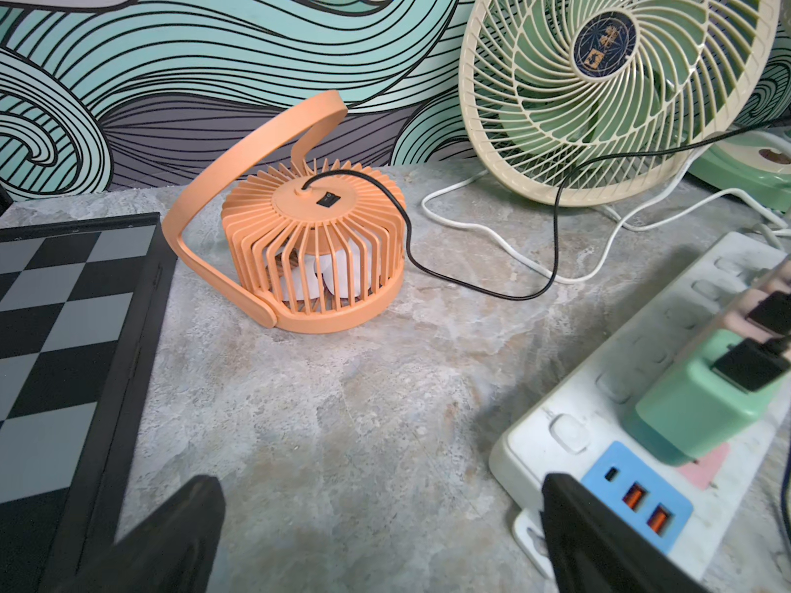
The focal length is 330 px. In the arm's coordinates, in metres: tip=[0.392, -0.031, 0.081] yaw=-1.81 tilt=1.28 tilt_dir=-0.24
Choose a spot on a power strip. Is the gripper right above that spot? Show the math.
Power strip: at (569, 429)
Where the gripper would land: (382, 552)
Offset right in the picture ≈ 0.087 m
Offset up in the picture ≈ 0.040 m
Picture right, in the arm's axes = (cos(yaw), sin(yaw)) = (cos(-1.81), sin(-1.81)) = (-0.237, -0.972)
Picture up, in the arm's axes = (-sin(yaw), cos(yaw)) = (0.972, -0.237)
Move = offset right × picture right + offset up × picture up = 0.087 × (-0.237, -0.972) + 0.040 × (0.972, -0.237) = (0.018, -0.094) m
Goal = tip + move = (0.392, -0.031) + (0.018, -0.094) = (0.410, -0.125) m
Length of the move = √(0.018² + (-0.094)²) = 0.096 m
Lined up (within 0.02 m)? 0.096 ≥ 0.02, so no
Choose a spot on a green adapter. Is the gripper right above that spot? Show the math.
Green adapter: at (698, 406)
Where the gripper would land: (382, 552)
Offset right in the picture ≈ 0.119 m
Offset up in the picture ≈ 0.031 m
Picture right, in the arm's axes = (cos(yaw), sin(yaw)) = (cos(-1.81), sin(-1.81)) = (-0.237, -0.972)
Picture up, in the arm's axes = (-sin(yaw), cos(yaw)) = (0.972, -0.237)
Move = offset right × picture right + offset up × picture up = 0.119 × (-0.237, -0.972) + 0.031 × (0.972, -0.237) = (0.002, -0.123) m
Goal = tip + move = (0.392, -0.031) + (0.002, -0.123) = (0.394, -0.154) m
Length of the move = √(0.002² + (-0.123)²) = 0.123 m
Lined up (within 0.02 m)? 0.123 ≥ 0.02, so no
